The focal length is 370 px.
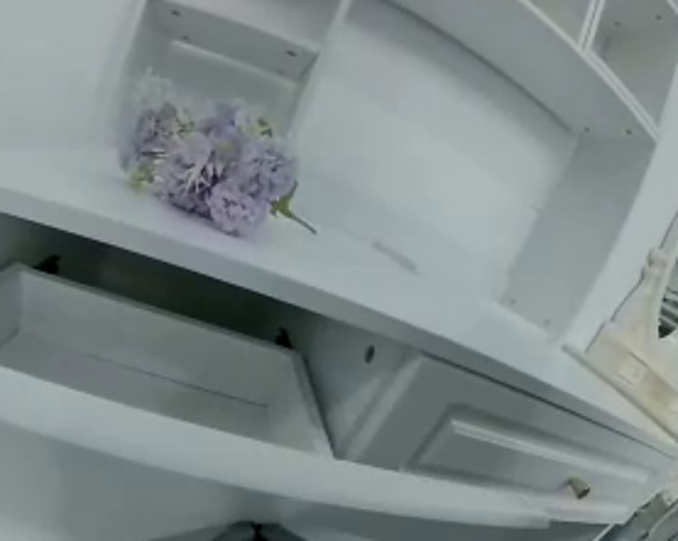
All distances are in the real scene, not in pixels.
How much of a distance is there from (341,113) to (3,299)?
71.3cm

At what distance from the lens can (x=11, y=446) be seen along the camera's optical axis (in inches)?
2.75

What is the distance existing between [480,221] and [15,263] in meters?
0.958

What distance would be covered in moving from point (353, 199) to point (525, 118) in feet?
1.603

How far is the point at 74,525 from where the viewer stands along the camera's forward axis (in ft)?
0.244

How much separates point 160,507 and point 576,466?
18.29 inches

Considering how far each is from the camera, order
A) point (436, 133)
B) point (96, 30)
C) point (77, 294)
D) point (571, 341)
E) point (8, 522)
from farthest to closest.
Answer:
point (571, 341) → point (436, 133) → point (96, 30) → point (77, 294) → point (8, 522)

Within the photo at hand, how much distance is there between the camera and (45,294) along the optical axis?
1.038 ft

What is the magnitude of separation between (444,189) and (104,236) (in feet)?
2.724

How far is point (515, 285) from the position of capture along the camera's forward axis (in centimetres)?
98.7

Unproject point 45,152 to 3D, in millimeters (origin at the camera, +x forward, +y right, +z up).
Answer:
(319, -302, 143)

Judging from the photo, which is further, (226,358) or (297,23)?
(297,23)

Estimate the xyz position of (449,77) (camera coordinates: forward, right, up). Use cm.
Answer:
(83.3, 25.7, 43.7)

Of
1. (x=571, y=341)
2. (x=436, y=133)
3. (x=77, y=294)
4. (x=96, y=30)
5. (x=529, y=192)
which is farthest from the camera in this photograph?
(x=571, y=341)

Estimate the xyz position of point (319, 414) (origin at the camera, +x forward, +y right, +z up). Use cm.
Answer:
(34.3, -1.6, -14.0)

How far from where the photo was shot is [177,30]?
22.45 inches

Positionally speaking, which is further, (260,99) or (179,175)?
(260,99)

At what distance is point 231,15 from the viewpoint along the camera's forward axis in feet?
1.557

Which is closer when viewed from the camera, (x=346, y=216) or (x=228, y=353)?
(x=228, y=353)

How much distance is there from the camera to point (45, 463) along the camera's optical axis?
0.238ft

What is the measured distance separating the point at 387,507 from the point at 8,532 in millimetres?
129

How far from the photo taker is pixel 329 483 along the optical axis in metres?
0.104

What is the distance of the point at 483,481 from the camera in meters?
0.335
